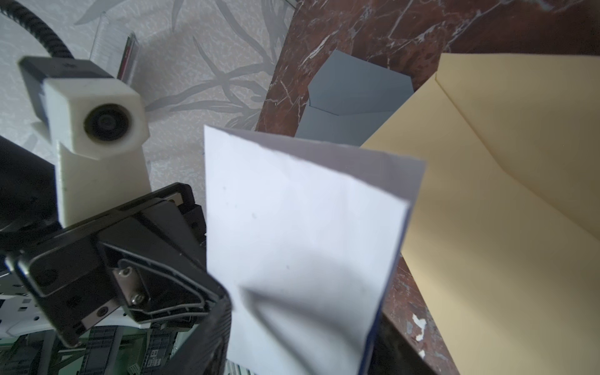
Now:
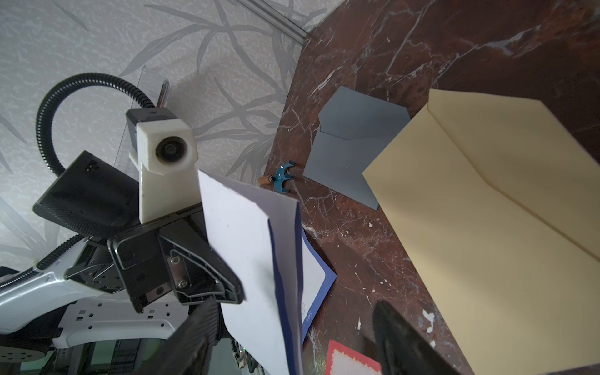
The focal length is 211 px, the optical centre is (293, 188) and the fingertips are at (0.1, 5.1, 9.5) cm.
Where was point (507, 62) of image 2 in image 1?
[544, 19]
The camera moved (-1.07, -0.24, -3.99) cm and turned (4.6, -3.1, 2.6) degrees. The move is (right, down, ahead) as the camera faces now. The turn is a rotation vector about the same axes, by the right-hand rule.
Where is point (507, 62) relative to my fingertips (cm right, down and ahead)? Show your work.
Same point in image 1: (544, 19)
Lens distortion: small
With the camera's turn undone = (544, 19) rotated by (-4.6, 3.1, -2.6) degrees = (548, 24)
Parallax in x = 548 - 507 = 41 px
Pixels from centre = 548 - 293 = 255 px
Depth = (focal length * move right - pixels from centre * move ahead) / parallax = (211 * (-1.07) - 255 * (-3.99)) / 41 = (-225.77 - (-1017.45)) / 41 = 791.68 / 41 = 19.3 cm
Right of the camera: about 19.7 cm
Down from the camera: about -10.8 cm
Offset = (right, down, depth) - fingertips = (19.7, -10.8, 19.3) - (0.1, 5.1, 9.5) = (19.6, -15.9, 9.8) cm
Would closing now pinch that exact spot? no
